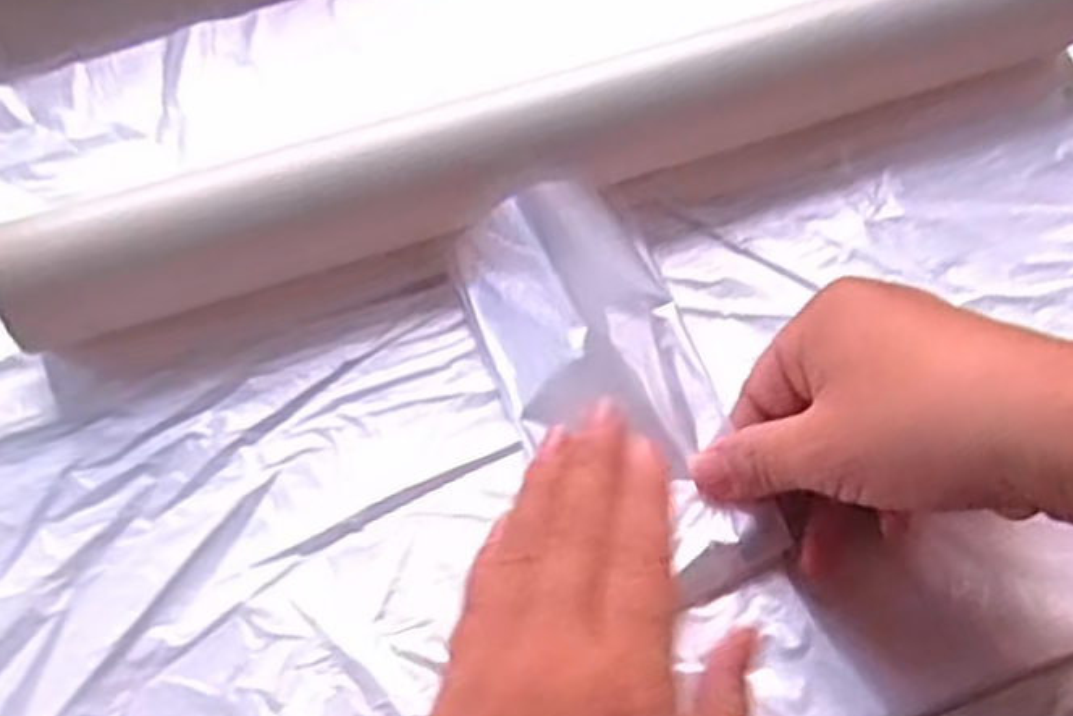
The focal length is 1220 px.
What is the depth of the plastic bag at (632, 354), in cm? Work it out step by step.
Opposite edges: (509, 196), (712, 603)
Actual size ~ 13.8 cm
Size in the image = sqrt((712 - 509)**2 + (603 - 196)**2) = 455 px
Depth = focal length * actual size / size in the image = 1220 * 13.8 / 455 = 37.0 cm
